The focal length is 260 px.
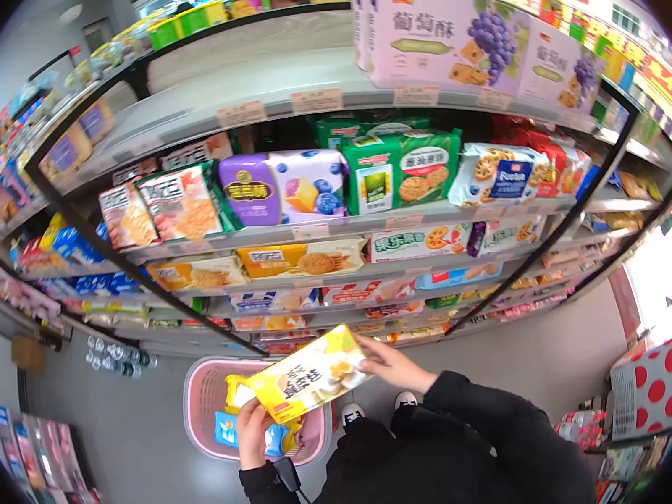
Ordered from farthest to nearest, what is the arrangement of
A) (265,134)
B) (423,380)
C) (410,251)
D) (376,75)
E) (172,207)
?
1. (410,251)
2. (265,134)
3. (423,380)
4. (172,207)
5. (376,75)

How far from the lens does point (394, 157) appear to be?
30.6cm

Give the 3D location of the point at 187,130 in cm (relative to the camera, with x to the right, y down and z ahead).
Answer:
(-17.8, -14.5, 24.7)

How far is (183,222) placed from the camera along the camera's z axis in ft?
1.092

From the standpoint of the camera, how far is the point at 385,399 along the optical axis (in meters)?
1.144

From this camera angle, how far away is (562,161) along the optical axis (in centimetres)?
31.4

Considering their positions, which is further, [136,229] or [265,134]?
[265,134]

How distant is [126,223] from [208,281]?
217mm

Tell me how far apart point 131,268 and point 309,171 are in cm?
43.6

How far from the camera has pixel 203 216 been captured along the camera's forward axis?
1.077 ft

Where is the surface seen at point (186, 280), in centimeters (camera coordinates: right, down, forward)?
(-32.1, 6.2, 48.5)

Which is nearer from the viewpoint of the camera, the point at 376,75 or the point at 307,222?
the point at 376,75

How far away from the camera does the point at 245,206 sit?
348mm

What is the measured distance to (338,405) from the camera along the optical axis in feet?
3.825

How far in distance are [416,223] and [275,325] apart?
0.591 metres

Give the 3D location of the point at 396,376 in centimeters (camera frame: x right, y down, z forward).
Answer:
(9.5, 19.5, 36.3)

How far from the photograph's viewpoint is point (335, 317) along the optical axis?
0.833 metres

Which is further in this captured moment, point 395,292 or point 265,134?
point 395,292

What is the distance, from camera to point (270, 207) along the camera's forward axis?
344 mm

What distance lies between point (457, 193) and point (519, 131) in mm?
193

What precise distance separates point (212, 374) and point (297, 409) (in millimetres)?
450

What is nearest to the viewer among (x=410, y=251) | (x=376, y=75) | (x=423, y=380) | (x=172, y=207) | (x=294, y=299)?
(x=376, y=75)

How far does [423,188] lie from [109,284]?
0.793 meters
